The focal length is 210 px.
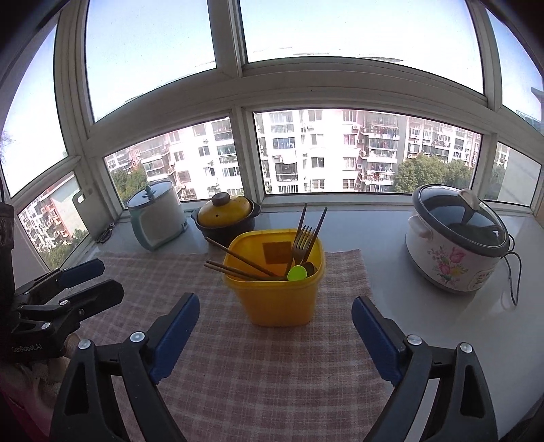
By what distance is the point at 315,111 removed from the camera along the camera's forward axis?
1.686ft

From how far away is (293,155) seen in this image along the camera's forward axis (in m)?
0.61

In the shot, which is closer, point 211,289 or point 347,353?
point 347,353

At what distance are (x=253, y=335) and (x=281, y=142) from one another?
524 millimetres

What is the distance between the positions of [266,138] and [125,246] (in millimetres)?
611

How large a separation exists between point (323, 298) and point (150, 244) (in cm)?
49.5

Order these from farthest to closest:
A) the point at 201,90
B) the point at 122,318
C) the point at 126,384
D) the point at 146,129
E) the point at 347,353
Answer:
the point at 146,129
the point at 201,90
the point at 122,318
the point at 347,353
the point at 126,384

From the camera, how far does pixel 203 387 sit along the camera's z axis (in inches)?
10.53

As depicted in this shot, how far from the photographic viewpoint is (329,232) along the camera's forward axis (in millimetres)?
554

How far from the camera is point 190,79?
0.43 meters

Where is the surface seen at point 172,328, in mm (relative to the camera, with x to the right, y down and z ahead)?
(-44, 40, 77)

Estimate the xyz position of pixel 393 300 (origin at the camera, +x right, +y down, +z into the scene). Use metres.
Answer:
(0.240, 0.127, 0.358)

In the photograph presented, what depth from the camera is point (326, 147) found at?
1.907 ft

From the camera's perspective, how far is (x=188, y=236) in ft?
2.01

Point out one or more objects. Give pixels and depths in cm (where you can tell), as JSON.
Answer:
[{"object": "pale grey table", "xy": [391, 272], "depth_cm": 41.2}, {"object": "glass lid", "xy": [455, 238]}]

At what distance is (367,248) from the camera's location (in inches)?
19.17

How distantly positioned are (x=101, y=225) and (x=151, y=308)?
0.63 m

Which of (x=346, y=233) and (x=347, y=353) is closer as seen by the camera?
(x=347, y=353)
